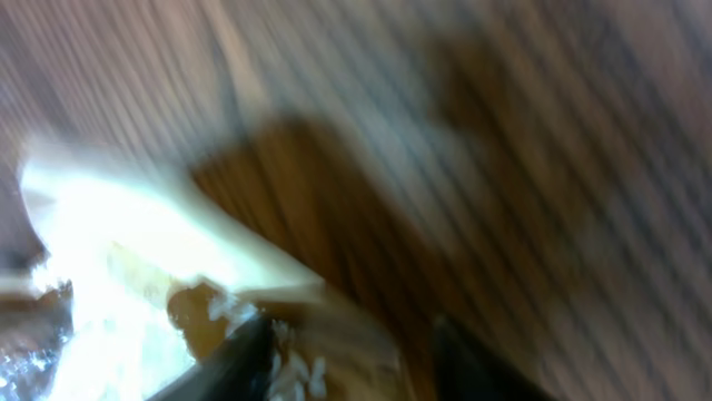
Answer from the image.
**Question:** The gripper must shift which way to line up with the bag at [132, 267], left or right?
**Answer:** Left for the bag at [132, 267].

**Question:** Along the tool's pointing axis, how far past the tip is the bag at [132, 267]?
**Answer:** About 2.5 centimetres.

